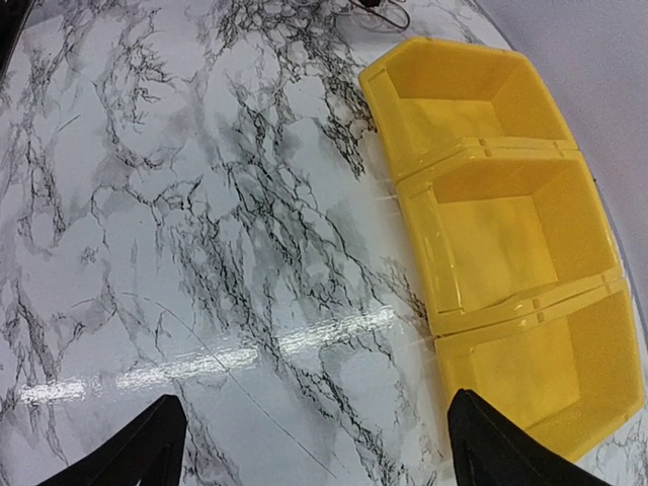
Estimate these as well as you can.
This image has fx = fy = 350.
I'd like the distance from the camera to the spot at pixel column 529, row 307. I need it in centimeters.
19.3 centimeters
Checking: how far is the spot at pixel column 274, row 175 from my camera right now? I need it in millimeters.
286 millimeters
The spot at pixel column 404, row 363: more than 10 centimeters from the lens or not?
Yep
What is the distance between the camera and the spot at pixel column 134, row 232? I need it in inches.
10.0 inches
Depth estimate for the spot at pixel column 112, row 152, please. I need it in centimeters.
27.4 centimeters
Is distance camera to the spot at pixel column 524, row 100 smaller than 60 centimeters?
Yep
